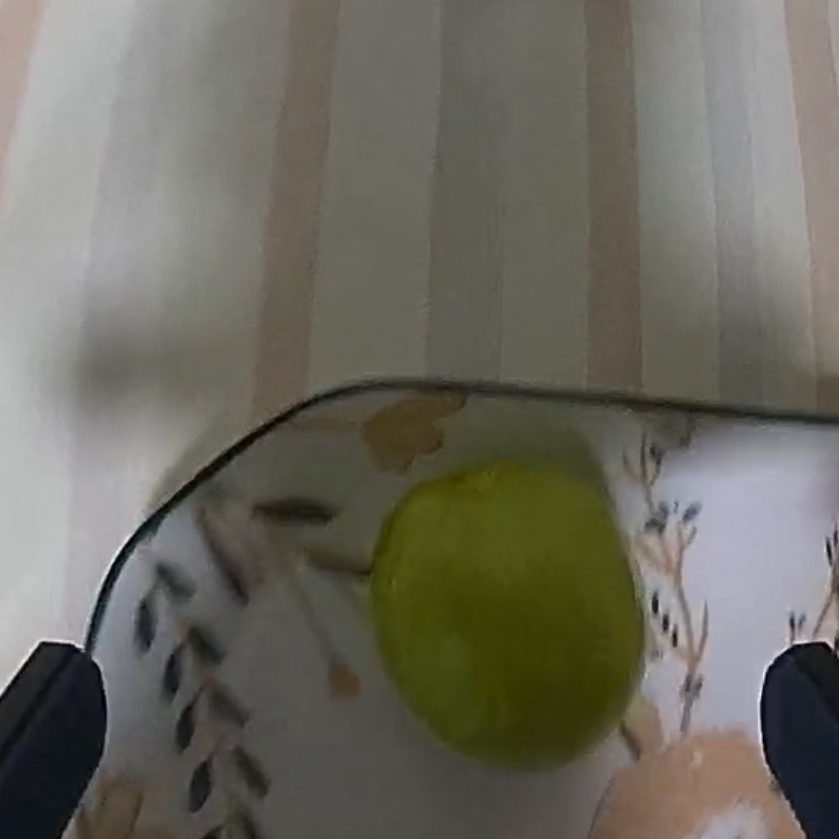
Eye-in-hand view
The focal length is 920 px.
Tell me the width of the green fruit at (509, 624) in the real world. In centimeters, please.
4.7 cm
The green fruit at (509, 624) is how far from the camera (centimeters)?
15.2 cm
